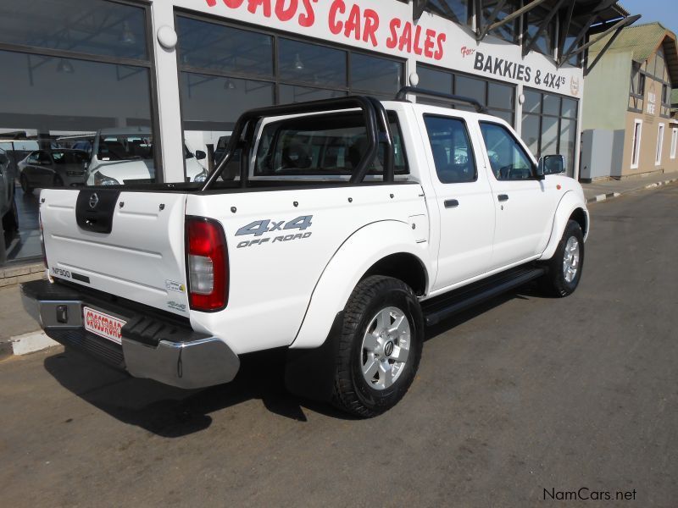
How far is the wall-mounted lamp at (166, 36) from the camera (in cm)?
661.3
